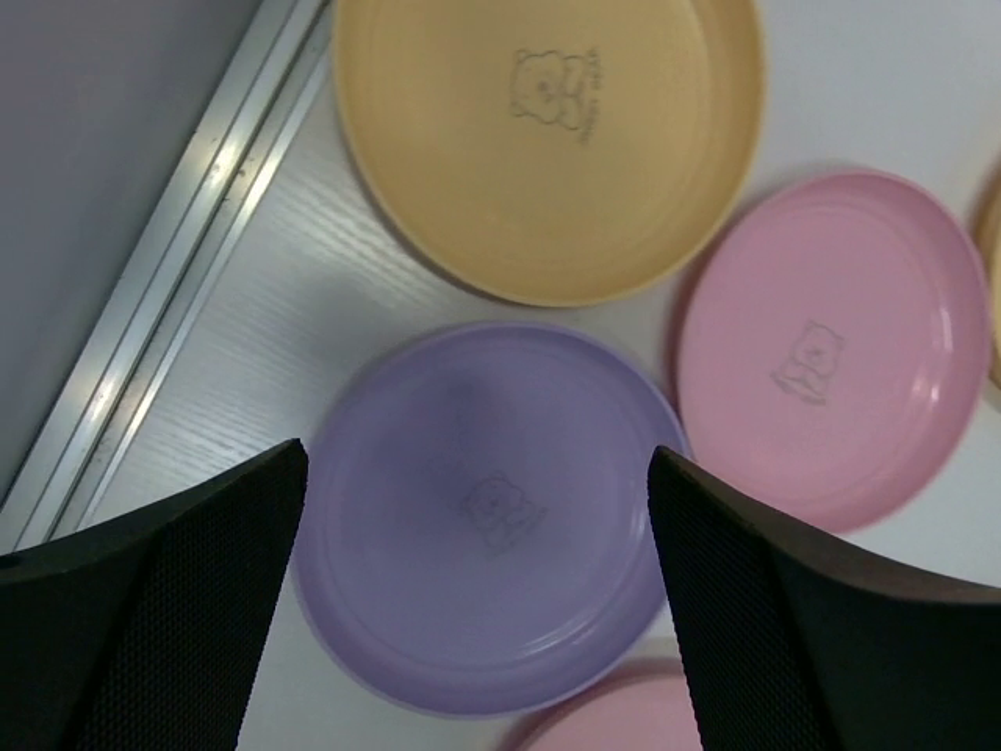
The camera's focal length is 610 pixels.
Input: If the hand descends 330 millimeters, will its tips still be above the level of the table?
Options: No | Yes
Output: No
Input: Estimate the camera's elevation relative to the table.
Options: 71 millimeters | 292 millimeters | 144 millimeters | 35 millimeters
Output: 292 millimeters
